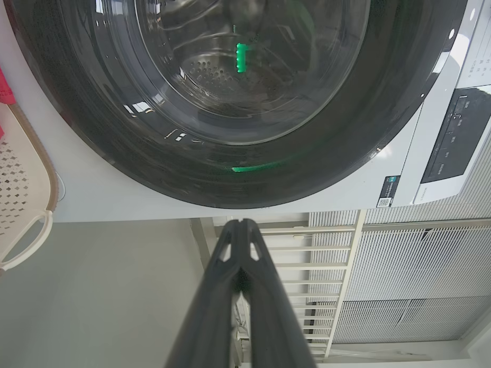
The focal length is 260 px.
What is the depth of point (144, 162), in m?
0.402
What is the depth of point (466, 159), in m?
0.504
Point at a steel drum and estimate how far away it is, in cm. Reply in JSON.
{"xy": [218, 74], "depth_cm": 39.1}
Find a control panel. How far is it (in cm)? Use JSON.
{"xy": [462, 132], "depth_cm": 46.4}
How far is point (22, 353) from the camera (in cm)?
53.6
